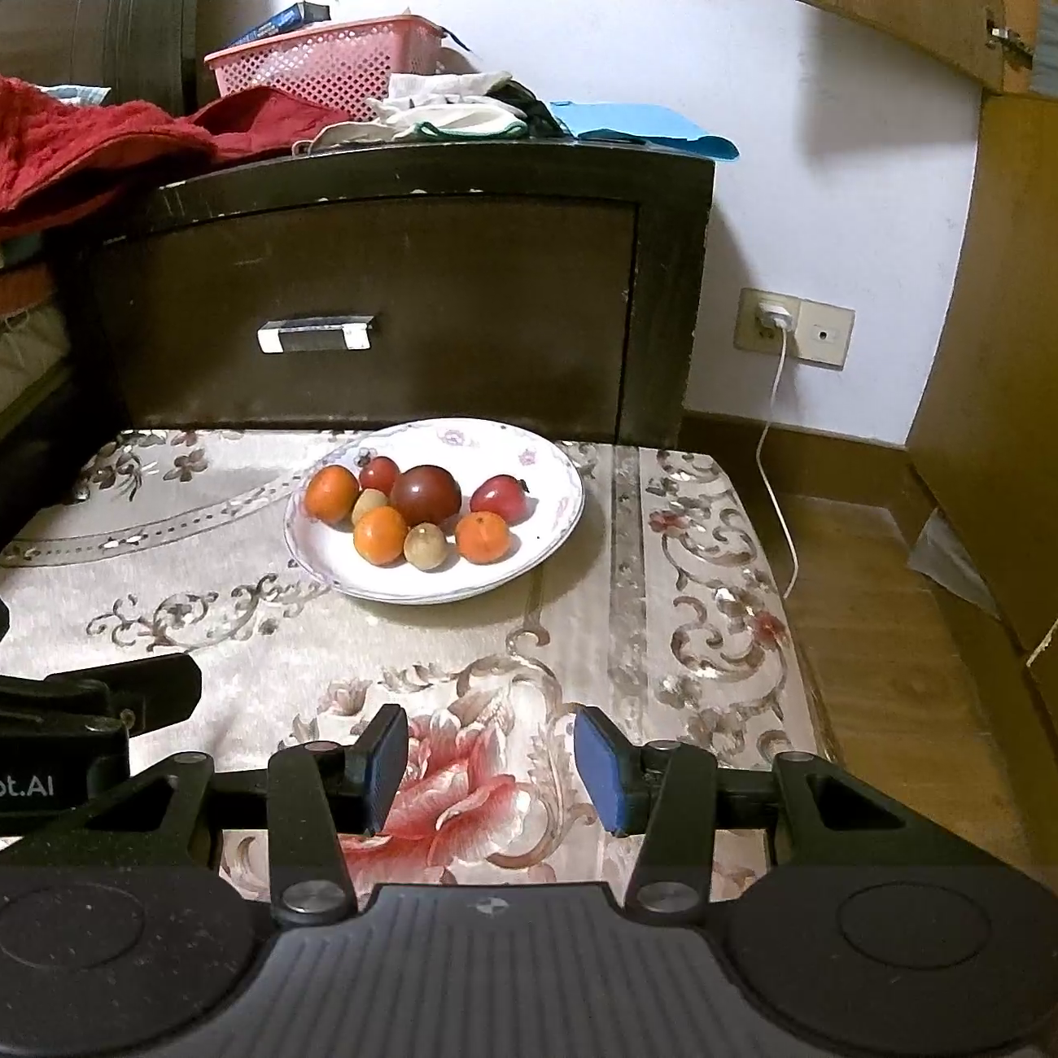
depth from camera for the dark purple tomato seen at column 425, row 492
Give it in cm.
34.7 centimeters.
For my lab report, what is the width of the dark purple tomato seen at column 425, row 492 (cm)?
3.9 centimeters.
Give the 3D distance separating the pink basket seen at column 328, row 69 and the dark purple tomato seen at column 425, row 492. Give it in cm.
49.6 centimeters.
